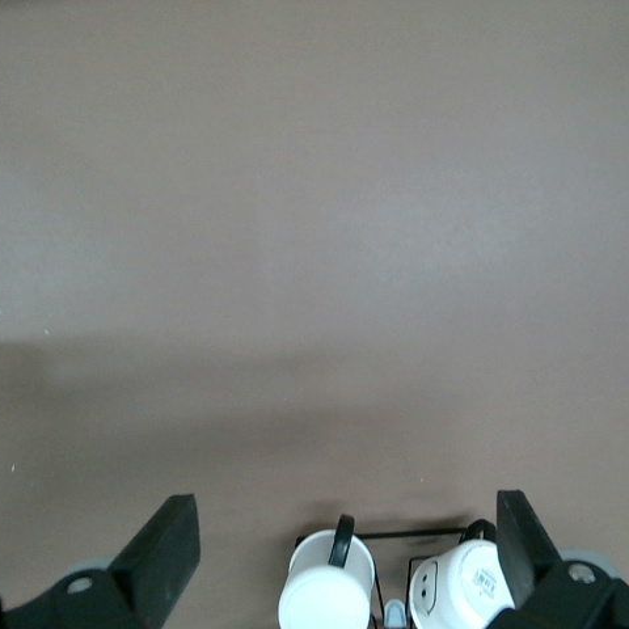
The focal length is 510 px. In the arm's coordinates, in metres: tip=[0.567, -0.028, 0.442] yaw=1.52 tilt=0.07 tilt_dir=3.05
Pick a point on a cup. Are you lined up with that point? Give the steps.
Cup: at (328, 590)
Going straight down, the gripper lands at: (368, 349)
Offset right in the picture ≈ -0.037 m
Offset up in the picture ≈ -0.209 m
Picture right, in the arm's axes = (cos(yaw), sin(yaw)) = (cos(1.52), sin(1.52)) = (0.051, 0.999)
Picture up, in the arm's axes = (-sin(yaw), cos(yaw)) = (-0.999, 0.051)
Move = offset right × picture right + offset up × picture up = -0.037 × (0.051, 0.999) + (-0.209) × (-0.999, 0.051) = (0.207, -0.048) m
New position = tip + move = (0.567, -0.028) + (0.207, -0.048) = (0.774, -0.076) m
Distance to move = √(0.207² + (-0.048)²) = 0.212 m
Lined up (within 0.02 m)? 0.212 ≥ 0.02, so no
